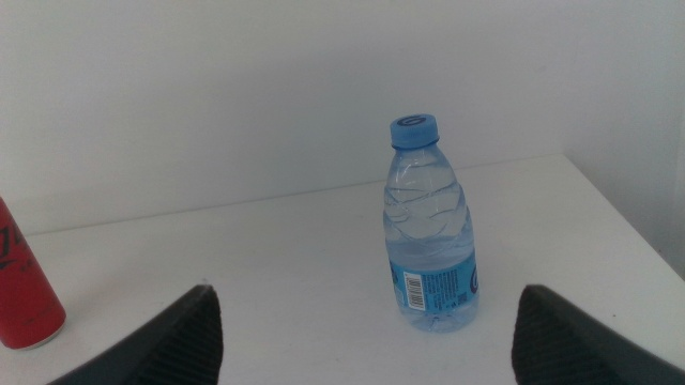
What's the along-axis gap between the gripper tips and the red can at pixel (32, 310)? Approx. 11.1 inches.
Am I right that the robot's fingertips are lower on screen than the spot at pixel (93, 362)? No.
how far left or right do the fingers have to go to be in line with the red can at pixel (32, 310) 11.6 inches to the left.
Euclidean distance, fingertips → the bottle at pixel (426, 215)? Approx. 8.6 inches.
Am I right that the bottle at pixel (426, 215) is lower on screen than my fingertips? No.
